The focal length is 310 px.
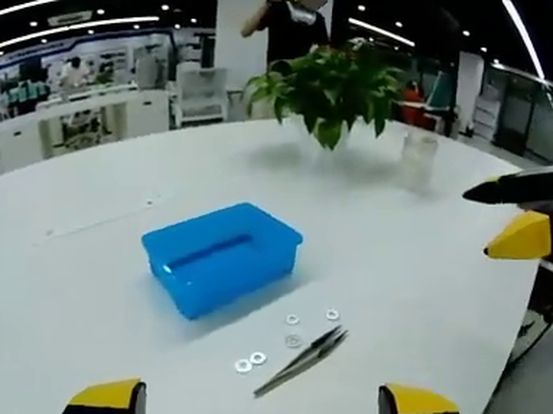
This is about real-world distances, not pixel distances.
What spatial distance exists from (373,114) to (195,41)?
216.71 inches

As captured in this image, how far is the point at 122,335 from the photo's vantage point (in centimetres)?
26.8

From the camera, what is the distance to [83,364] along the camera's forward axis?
22.6cm

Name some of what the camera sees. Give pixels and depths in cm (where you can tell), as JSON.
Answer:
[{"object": "person", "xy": [299, 20]}, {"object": "tweezers", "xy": [299, 359], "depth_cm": 26.3}]

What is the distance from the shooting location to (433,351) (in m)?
0.273

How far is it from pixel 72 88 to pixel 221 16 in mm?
2993

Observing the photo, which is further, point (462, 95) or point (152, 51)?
point (462, 95)

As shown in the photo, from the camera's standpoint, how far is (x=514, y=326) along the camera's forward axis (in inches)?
11.68

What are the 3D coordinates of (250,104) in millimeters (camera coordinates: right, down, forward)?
(-62, -254, 724)

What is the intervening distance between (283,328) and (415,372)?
0.482ft

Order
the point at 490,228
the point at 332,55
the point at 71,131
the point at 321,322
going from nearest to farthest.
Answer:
the point at 321,322 < the point at 490,228 < the point at 332,55 < the point at 71,131

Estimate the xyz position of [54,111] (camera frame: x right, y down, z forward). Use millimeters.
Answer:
(-1908, -890, 2051)

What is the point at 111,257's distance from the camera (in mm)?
384

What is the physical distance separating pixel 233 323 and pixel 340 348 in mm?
114

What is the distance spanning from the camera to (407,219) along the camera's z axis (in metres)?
0.544

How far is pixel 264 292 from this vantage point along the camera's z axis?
34.9cm

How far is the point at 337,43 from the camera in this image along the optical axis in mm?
3292

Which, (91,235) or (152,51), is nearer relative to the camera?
(91,235)
